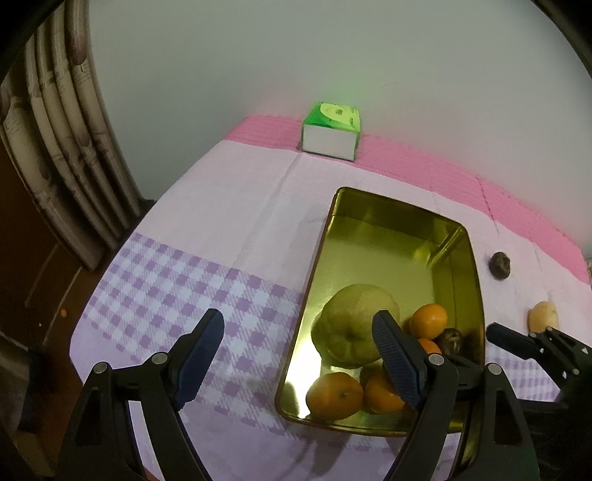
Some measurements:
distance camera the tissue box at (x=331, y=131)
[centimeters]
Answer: 32.3 cm
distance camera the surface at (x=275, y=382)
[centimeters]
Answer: 16.7 cm
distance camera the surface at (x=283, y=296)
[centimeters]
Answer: 21.2 cm
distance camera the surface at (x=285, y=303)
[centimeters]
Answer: 20.8 cm
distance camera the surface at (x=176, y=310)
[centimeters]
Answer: 19.5 cm
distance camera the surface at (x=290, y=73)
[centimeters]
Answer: 36.1 cm
